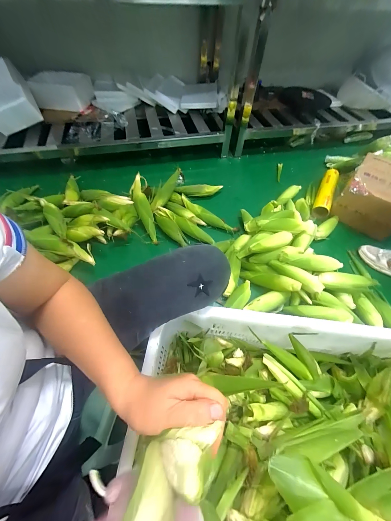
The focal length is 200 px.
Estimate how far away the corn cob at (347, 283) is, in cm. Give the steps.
Endpoints: (318, 279), (376, 284)
True size ≈ 24.1 cm
Size in pixels = √((376 - 318)² + (284 - 279)²) = 58 px
Depth = focal length · true size / size in pixels = 200 · 24.1 / 58 = 83.1 cm
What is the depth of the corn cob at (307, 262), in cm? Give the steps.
Endpoints: (279, 256), (342, 267)
True size ≈ 26.5 cm
Size in pixels = √((342 - 279)² + (267 - 256)²) = 64 px
Depth = focal length · true size / size in pixels = 200 · 26.5 / 64 = 82.8 cm
